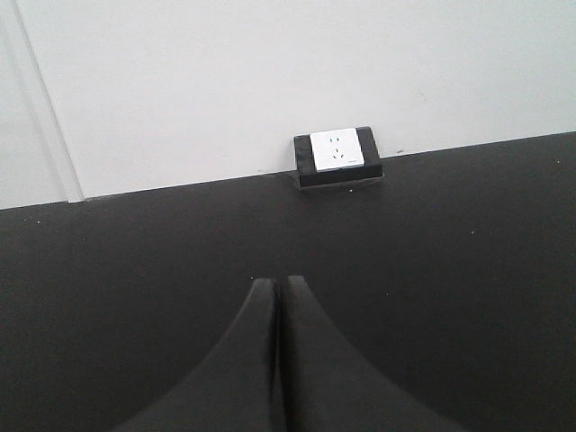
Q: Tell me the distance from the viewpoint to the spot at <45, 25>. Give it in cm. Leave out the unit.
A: 74.2
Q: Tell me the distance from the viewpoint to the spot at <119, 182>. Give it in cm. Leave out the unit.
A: 86.9
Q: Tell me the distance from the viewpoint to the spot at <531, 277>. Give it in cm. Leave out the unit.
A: 48.3
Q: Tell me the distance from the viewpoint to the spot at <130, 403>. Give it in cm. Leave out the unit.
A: 40.2
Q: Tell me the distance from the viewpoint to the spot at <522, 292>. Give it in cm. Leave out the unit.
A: 46.5
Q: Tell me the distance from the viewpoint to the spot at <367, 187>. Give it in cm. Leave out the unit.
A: 74.8
